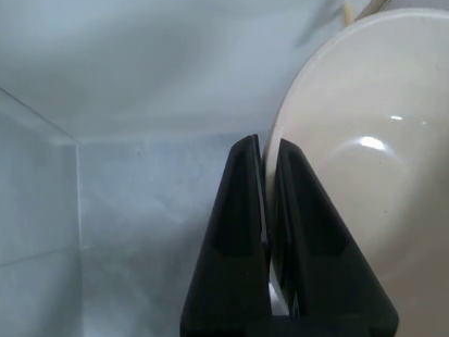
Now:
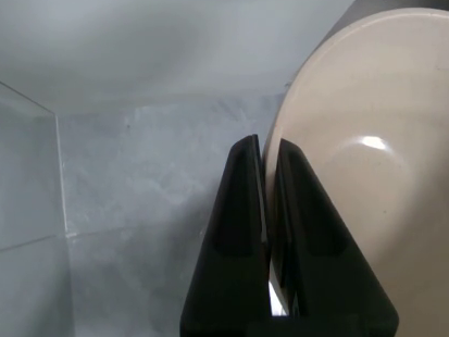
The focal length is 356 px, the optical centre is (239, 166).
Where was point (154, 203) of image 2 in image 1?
[159, 221]
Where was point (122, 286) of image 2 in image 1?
[127, 294]
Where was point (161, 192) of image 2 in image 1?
[165, 212]
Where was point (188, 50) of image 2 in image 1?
[198, 101]
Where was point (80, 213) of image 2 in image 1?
[94, 228]
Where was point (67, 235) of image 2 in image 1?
[81, 247]
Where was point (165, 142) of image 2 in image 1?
[170, 168]
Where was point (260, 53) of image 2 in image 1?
[254, 103]
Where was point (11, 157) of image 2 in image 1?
[45, 178]
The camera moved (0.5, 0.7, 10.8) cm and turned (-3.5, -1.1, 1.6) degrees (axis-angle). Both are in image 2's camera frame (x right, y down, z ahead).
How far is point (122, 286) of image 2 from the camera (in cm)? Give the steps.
In image 1: (127, 294)
Lens distortion: small
Without the rotation = (127, 294) rotated by (3.5, 1.1, -1.6) degrees = (140, 272)
Disparity in x = 140 - 122 = 18 px
Pixels from centre = 140 - 239 = -99 px
Depth = (focal length · move right - pixels from centre · move ahead) / disparity = (356 · 0.5 - (-99) · 10.8) / 18 = (178 - (-1069.2)) / 18 = 1247.2 / 18 = 69.3 cm
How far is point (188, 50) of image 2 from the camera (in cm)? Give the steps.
In image 1: (198, 101)
Lens distortion: small
Without the rotation = (198, 101) rotated by (3.5, 1.1, -1.6) degrees = (202, 80)
Disparity in y = 80 - 50 = 30 px
Pixels from centre = 80 - 166 = -86 px
Depth = (focal length · move down - pixels from centre · move ahead) / disparity = (356 · 0.7 - (-86) · 10.8) / 30 = (249.2 - (-928.8)) / 30 = 1178 / 30 = 39.3 cm
